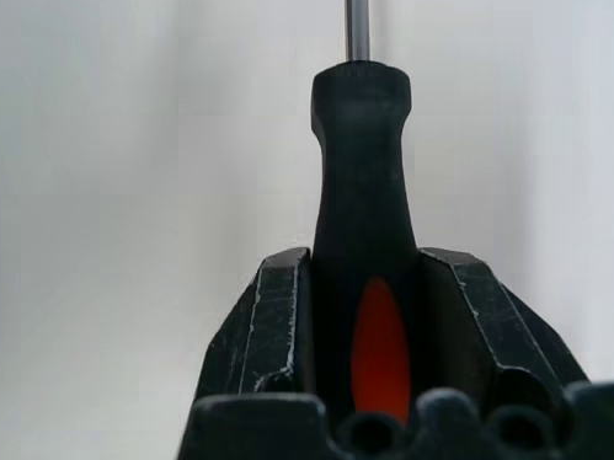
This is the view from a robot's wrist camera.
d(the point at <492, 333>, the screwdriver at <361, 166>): 4 centimeters
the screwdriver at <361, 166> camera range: 10 centimeters
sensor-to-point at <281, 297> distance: 8 centimeters
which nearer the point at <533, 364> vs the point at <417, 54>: the point at <533, 364>
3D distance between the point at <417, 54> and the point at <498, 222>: 6 centimeters
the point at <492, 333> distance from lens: 6 centimeters
